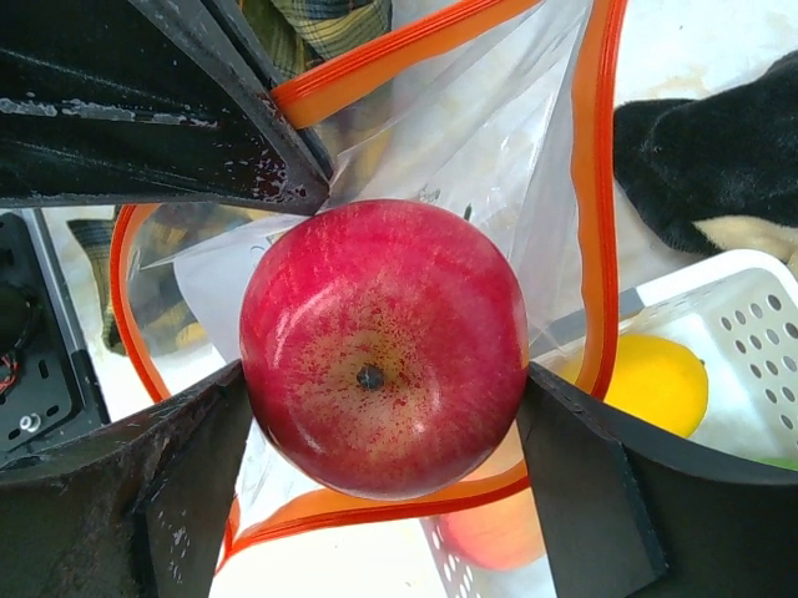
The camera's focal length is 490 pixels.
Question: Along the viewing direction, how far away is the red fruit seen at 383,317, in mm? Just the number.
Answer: 106

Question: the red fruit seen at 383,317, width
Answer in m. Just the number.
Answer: 0.069

